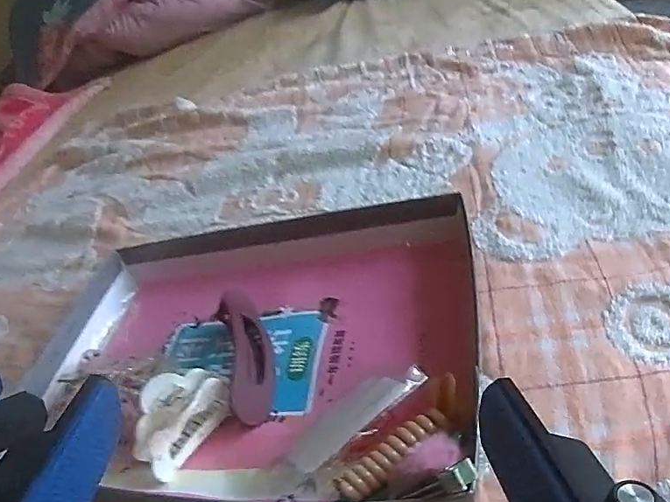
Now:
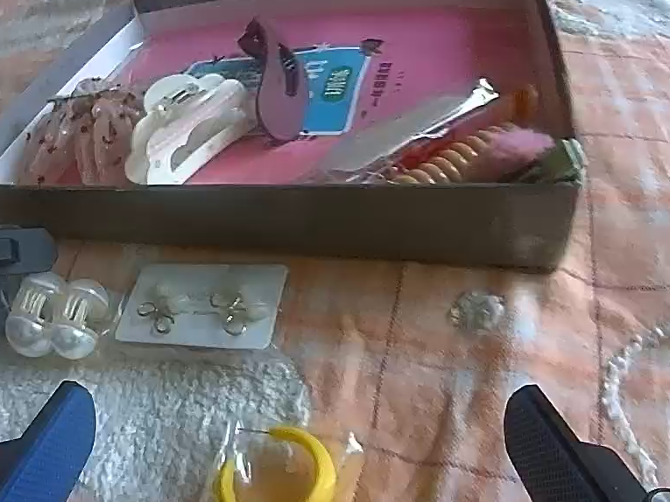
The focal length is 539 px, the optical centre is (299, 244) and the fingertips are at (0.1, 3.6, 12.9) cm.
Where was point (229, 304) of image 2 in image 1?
out of view
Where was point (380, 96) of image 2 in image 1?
[335, 373]
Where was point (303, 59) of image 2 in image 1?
[270, 328]
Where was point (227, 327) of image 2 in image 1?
out of view
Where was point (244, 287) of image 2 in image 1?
out of view
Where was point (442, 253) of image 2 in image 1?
out of view
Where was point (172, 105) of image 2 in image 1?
[165, 408]
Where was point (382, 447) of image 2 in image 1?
out of view
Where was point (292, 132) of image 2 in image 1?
[263, 416]
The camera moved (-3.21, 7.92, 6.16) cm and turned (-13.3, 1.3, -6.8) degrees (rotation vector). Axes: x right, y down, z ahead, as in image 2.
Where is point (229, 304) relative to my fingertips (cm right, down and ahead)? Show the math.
In image 1: out of view, so can't triangulate
Depth by eye ≈ 19.8 cm
Right of the camera = (x − centre x) × depth ÷ focal length = (229 − 299) × 19.8 ÷ 539 = -2.6 cm
Down from the camera = (y − centre y) × depth ÷ focal length = (304 − 244) × 19.8 ÷ 539 = 2.2 cm
From the fingertips = (right, down, depth) − fingertips = (-2.6, 2.2, 19.8) − (0.1, 3.6, 12.9) = (-2.7, -1.4, 6.9) cm
Between the fingers? no
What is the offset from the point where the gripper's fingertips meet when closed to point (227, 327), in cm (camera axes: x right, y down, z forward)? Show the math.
In image 1: out of view, so can't triangulate
Depth by eye ≈ 19.2 cm
Right of the camera = (x − centre x) × depth ÷ focal length = (227 − 299) × 19.2 ÷ 539 = -2.6 cm
Down from the camera = (y − centre y) × depth ÷ focal length = (327 − 244) × 19.2 ÷ 539 = 3.0 cm
From the fingertips = (right, down, depth) − fingertips = (-2.6, 3.0, 19.2) − (0.1, 3.6, 12.9) = (-2.7, -0.6, 6.3) cm
Between the fingers? no
